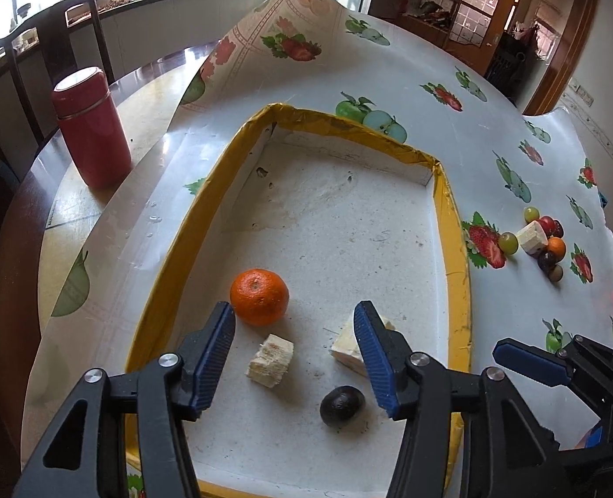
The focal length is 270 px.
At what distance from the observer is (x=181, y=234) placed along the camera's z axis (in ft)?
0.466

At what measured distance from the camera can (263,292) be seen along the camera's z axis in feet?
0.494

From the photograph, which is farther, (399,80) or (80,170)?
(399,80)

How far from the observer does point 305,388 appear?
0.500 feet

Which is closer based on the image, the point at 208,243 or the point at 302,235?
the point at 208,243

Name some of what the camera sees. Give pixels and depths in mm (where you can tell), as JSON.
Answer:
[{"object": "mandarin", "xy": [259, 297], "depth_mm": 149}, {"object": "red thermos", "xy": [90, 126], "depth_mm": 177}, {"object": "dark grape", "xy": [342, 405], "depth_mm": 131}, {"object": "fruit-print tablecloth", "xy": [461, 139], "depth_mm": 317}, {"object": "dark chair", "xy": [51, 44]}]

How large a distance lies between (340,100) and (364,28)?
25.3cm

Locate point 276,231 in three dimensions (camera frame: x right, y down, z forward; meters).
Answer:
(-0.024, -0.013, 0.209)

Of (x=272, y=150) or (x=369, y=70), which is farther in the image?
(x=369, y=70)

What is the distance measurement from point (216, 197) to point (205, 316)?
0.083 metres

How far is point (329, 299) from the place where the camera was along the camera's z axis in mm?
188

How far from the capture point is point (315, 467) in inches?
4.89

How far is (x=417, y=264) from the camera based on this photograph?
216mm

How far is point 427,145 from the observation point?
0.297 m

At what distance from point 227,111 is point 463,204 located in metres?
0.295

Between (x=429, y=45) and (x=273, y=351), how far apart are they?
2.057ft

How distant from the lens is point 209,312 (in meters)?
0.167

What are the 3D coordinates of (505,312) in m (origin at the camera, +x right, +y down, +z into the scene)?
(0.197, 0.064, 0.207)
